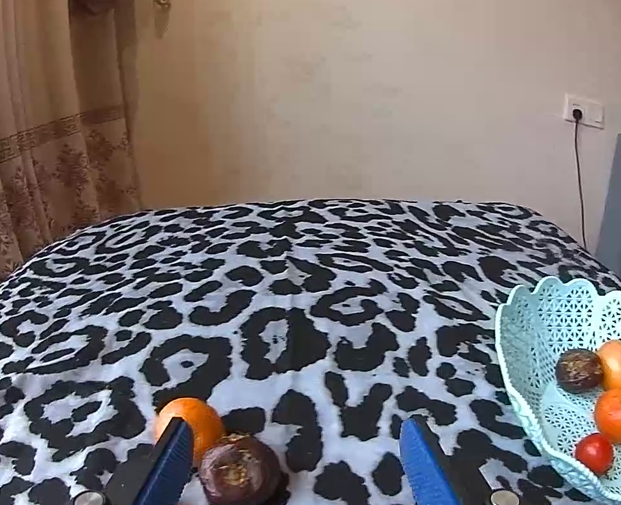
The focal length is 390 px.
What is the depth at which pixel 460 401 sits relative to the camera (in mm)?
238

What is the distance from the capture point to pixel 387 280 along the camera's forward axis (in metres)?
0.368

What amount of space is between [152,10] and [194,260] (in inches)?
43.63

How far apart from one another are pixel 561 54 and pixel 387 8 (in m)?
0.596

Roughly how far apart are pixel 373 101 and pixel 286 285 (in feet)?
3.144

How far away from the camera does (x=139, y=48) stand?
110.2 cm

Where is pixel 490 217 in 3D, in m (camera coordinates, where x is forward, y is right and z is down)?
(0.521, 0.256, -0.057)

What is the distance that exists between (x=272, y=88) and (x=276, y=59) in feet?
0.305

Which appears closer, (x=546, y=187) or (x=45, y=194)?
(x=45, y=194)

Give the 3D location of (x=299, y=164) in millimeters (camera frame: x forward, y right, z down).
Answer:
(1243, -33, -284)

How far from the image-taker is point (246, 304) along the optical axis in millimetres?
328

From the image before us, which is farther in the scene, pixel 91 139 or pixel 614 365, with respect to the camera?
pixel 91 139

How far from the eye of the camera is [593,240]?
1.234 metres

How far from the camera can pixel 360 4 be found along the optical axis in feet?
3.362

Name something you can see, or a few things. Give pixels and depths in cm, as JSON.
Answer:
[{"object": "beige patterned curtain", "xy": [6, 122], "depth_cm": 58.9}, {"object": "white socket", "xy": [584, 110], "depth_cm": 106.7}, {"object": "plain cream wall", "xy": [333, 58], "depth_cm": 110.3}]

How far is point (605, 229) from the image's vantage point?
3.828ft

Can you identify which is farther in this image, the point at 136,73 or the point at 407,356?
the point at 136,73

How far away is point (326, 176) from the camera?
1.251m
